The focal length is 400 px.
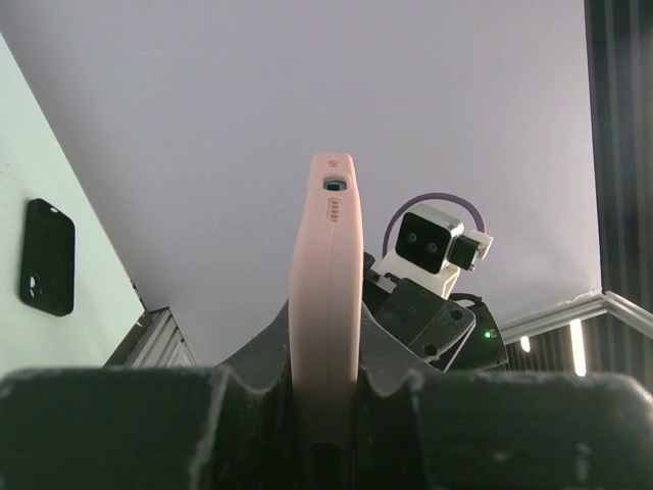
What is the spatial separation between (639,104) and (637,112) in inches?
1.54

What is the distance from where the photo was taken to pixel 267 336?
9.6cm

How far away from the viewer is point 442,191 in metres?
0.79

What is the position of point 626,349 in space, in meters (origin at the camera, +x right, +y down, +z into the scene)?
(2.000, 0.682, 2.655)

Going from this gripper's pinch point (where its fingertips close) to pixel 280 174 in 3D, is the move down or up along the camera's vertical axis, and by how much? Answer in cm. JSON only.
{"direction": "up", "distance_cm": 15.6}

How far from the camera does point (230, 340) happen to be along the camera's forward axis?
0.84 meters

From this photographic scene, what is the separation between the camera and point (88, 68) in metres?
0.65

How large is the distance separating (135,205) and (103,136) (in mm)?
129

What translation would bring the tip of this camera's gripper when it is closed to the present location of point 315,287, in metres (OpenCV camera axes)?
(-0.001, -0.011, -0.077)

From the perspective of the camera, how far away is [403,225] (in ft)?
1.03

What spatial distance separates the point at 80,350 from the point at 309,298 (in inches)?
22.37

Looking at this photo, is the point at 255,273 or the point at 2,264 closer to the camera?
the point at 2,264

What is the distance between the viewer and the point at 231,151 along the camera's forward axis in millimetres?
720

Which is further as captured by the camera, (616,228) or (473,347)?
(616,228)

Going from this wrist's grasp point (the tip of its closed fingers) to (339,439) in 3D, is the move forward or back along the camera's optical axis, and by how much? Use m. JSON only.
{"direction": "back", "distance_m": 0.070}

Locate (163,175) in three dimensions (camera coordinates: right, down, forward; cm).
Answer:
(-30.2, -13.3, 72.1)

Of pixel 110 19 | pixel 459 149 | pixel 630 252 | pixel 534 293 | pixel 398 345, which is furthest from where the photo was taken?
pixel 630 252

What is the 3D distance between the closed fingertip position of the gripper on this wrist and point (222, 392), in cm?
11.0

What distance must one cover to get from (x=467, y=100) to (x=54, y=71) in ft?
2.34

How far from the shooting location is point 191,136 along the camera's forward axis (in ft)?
2.31

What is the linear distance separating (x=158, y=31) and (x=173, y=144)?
18.1cm

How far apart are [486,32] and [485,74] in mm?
69

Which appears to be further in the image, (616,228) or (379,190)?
(616,228)

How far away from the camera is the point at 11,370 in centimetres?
41.2

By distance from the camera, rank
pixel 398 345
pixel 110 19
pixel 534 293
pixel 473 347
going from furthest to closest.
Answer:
pixel 534 293
pixel 110 19
pixel 473 347
pixel 398 345

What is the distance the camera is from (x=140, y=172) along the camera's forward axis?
0.71 meters

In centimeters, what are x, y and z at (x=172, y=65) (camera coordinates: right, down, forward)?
(-26.5, -30.7, 66.6)
